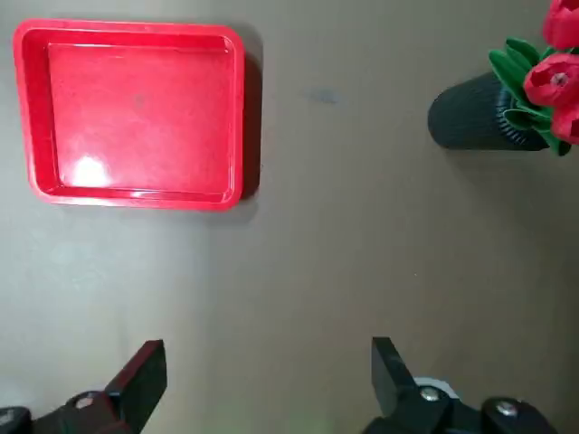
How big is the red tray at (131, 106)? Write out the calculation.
Actual size ≈ 32.9 cm
Edges: (22, 111), (242, 118)
Size in the image = √((242 - 22)² + (118 - 111)²) = 220 px
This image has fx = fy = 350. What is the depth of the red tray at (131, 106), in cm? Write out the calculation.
Distance from the camera = focal length × actual size / size in the image = 350 × 32.9 / 220 = 52.3 cm
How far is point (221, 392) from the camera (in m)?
0.634
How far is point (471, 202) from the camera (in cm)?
55.4
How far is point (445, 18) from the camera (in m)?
0.503
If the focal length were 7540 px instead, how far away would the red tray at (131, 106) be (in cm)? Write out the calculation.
Distance from the camera = focal length × actual size / size in the image = 7540 × 32.9 / 220 = 1127.6 cm
